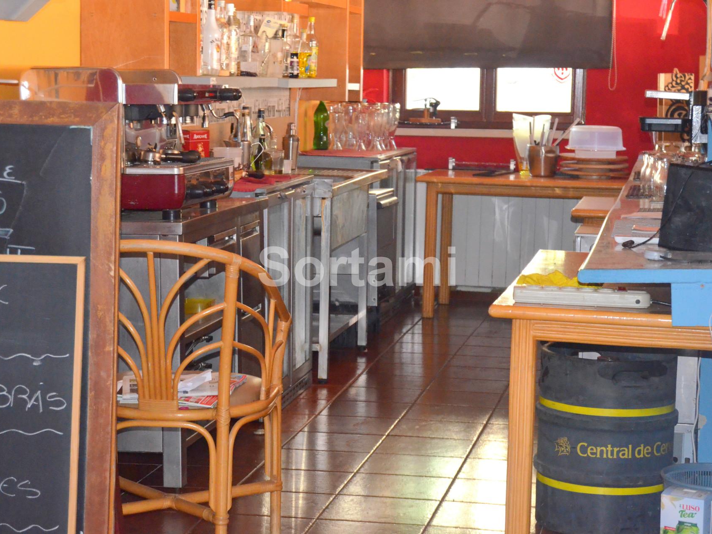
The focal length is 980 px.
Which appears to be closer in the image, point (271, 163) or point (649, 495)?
point (649, 495)

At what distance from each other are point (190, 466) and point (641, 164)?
3330 mm

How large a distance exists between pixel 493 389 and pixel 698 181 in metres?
2.11

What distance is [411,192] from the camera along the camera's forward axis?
6.45 metres

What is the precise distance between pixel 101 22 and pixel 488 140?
3.86 m

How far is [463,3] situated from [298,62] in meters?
1.79

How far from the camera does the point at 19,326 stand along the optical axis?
1.78m

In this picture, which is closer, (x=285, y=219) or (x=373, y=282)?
(x=285, y=219)

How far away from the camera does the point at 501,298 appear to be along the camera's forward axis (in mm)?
2609

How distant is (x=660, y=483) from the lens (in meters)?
2.77

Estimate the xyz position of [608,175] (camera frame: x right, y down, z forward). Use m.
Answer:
(1.60, -0.58, 6.17)

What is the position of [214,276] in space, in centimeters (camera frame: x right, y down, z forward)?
(-52, 4, 359)

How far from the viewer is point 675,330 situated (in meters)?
2.38

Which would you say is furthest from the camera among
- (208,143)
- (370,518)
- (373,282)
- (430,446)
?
(373,282)

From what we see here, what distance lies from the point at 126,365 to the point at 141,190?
1.99 feet

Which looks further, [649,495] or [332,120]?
[332,120]

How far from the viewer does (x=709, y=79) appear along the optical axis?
11.0 feet

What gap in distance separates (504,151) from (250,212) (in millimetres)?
3652

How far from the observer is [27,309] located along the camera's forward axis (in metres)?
1.78

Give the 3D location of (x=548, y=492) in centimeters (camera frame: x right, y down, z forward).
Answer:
(56, 66, 284)

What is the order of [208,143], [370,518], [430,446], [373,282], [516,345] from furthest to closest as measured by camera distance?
[373,282] → [208,143] → [430,446] → [370,518] → [516,345]

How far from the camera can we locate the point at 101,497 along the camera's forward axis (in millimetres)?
1748

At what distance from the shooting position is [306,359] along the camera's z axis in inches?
175
